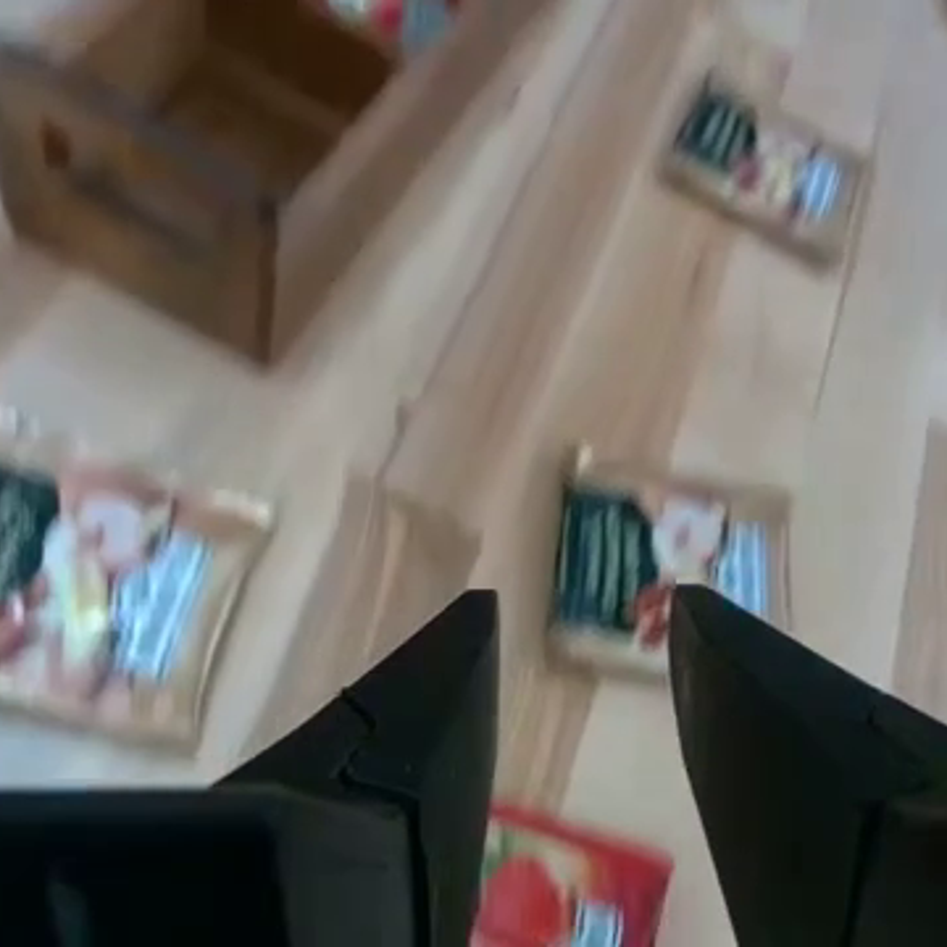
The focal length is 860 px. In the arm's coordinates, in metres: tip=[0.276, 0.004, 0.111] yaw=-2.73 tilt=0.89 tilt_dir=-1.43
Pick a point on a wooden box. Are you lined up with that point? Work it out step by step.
Wooden box: pixel (148, 135)
Going straight down, the gripper lands at: (405, 776)
Error right in the image ≈ -0.078 m
Error up in the image ≈ 0.115 m
Image right, in the arm's axes = (cos(yaw), sin(yaw)) = (cos(-2.73), sin(-2.73)) = (-0.916, -0.400)
Image up, in the arm's axes = (-sin(yaw), cos(yaw)) = (0.400, -0.916)
Move = error right * image right + error up * image up = -0.078 * (-0.916, -0.400) + 0.115 * (0.400, -0.916) = (0.117, -0.074) m
Goal = tip + move = (0.276, 0.004) + (0.117, -0.074) = (0.393, -0.070) m
Length of the move = sqrt(0.117^2 + (-0.074)^2) = 0.138 m
Lined up (within 0.02 m)? 0.138 >= 0.02, so no
